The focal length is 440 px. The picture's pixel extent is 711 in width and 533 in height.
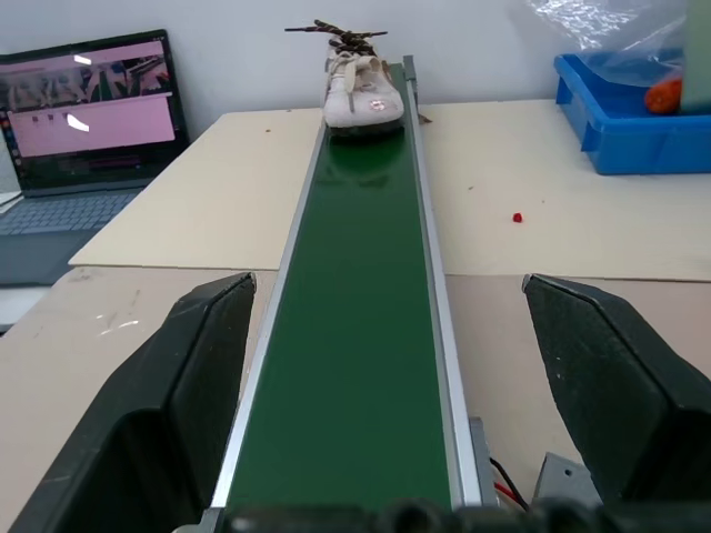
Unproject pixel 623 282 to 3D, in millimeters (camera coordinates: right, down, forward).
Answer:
(195, 13, 314)

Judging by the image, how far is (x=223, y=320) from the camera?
8.1 cm

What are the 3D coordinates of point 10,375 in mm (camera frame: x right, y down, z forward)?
(-239, 78, 299)

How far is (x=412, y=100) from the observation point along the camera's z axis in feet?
1.556

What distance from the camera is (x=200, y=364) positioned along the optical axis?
6.8 centimetres

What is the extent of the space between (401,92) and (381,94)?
11.4cm

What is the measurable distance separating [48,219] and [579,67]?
0.751 meters

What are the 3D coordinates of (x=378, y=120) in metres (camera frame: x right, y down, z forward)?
(0.020, -0.128, 0.386)

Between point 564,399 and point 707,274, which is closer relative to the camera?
point 564,399

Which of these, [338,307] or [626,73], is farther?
[626,73]

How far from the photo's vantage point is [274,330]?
217 mm

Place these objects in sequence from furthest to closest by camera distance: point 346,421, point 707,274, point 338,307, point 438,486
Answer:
point 707,274 → point 338,307 → point 346,421 → point 438,486

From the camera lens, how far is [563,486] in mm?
175

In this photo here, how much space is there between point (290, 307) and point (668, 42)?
512mm

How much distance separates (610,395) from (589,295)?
0.018 metres

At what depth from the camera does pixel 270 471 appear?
6.26 inches

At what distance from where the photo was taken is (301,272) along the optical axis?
25.2 cm

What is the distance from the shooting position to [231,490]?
15.4 cm

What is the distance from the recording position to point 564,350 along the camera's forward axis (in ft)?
0.282

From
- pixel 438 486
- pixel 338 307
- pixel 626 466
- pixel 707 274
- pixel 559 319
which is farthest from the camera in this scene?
pixel 707 274

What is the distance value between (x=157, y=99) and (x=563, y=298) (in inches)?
28.25

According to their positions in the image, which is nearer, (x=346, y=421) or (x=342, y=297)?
(x=346, y=421)

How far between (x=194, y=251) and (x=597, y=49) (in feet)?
1.674
